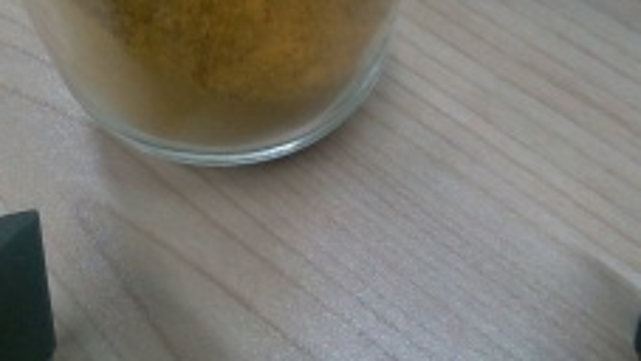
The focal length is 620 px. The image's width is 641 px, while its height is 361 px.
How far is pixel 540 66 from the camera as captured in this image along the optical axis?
12.3cm

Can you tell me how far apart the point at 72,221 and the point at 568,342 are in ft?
0.273

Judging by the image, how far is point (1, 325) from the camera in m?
0.068

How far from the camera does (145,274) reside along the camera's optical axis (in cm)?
9.9

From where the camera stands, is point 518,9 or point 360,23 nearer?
point 360,23

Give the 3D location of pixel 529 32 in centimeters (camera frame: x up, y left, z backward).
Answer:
(3.0, -4.2, -12.7)

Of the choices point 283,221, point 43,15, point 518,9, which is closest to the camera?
point 43,15

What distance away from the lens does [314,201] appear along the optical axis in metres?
0.106

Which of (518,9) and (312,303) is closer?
(312,303)

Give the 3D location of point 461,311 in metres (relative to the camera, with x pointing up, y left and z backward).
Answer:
(-0.021, -0.022, -0.098)

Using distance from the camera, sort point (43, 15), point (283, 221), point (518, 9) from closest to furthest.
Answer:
point (43, 15) → point (283, 221) → point (518, 9)

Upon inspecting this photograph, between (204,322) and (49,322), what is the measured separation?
24 mm

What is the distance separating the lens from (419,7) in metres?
0.129

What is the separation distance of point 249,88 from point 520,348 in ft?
0.188

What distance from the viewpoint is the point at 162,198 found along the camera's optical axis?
0.345 feet

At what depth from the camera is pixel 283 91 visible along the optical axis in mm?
89

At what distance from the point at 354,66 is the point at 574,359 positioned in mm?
57

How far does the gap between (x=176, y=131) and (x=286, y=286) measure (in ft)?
0.099

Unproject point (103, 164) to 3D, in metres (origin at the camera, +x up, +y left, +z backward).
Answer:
(0.003, 0.039, -0.108)

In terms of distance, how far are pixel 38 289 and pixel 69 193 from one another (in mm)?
32

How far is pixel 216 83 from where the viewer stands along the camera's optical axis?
3.30 inches

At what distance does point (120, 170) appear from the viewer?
107 mm
